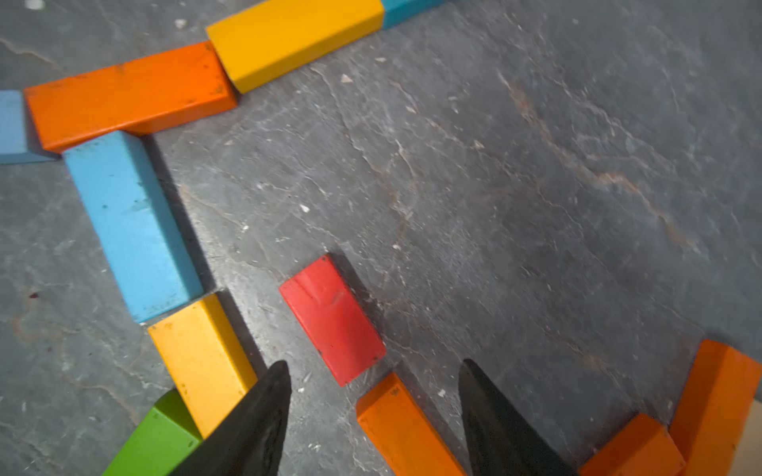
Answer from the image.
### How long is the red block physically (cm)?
6.1 cm

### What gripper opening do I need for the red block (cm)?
3.1 cm

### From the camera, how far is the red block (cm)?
14.3 cm

